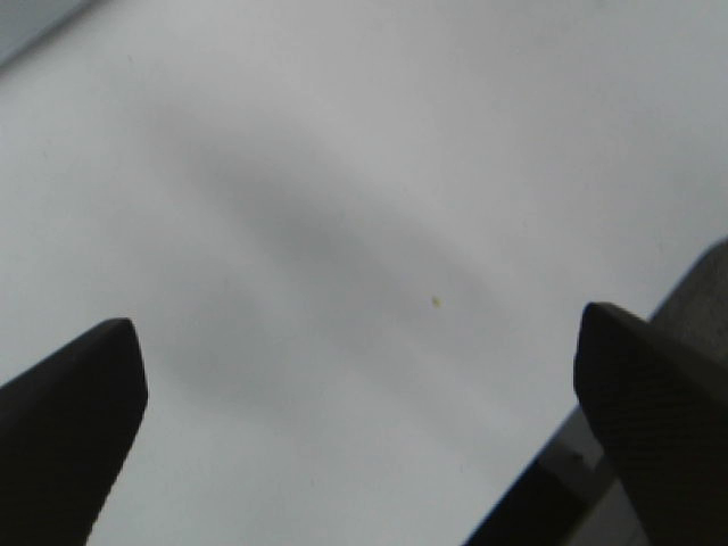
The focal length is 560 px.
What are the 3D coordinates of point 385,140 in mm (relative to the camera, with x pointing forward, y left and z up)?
(305, -13, 59)

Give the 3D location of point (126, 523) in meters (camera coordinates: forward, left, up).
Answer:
(0.245, 0.102, -0.119)

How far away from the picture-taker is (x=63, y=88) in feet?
0.95

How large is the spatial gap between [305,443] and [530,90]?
0.748 ft

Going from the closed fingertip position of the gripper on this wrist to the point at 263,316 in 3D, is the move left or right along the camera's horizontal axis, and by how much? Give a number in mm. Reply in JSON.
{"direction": "left", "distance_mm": 48}

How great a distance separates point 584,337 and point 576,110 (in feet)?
0.79

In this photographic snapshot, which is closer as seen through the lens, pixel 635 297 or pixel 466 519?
pixel 466 519

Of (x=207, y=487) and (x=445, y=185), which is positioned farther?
(x=445, y=185)

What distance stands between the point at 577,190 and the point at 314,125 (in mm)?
149

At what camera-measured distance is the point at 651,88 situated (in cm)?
33.5

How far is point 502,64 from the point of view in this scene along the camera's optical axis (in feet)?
1.07

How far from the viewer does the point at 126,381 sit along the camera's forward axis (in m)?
0.11

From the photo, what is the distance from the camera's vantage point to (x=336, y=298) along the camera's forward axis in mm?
281

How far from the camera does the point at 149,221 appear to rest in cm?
27.6

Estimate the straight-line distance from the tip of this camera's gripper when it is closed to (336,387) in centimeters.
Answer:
15.4

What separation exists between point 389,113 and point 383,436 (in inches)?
6.66

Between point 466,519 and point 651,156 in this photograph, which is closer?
point 466,519

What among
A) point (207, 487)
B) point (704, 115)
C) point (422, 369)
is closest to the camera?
point (207, 487)

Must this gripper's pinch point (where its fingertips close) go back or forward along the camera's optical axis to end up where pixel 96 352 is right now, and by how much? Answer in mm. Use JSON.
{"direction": "back", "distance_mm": 18}

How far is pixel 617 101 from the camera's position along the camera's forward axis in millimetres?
330

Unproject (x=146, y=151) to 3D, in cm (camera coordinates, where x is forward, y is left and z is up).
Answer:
(28.5, 10.9, 4.9)

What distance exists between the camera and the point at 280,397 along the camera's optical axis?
0.26 metres

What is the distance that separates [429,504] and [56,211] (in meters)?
0.23

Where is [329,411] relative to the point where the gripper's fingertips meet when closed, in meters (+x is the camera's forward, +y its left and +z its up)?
(0.145, 0.015, -0.045)

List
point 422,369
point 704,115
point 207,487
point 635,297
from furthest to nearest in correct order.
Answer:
point 704,115 → point 635,297 → point 422,369 → point 207,487

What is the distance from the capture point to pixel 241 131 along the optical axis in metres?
0.29

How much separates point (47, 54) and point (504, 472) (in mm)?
311
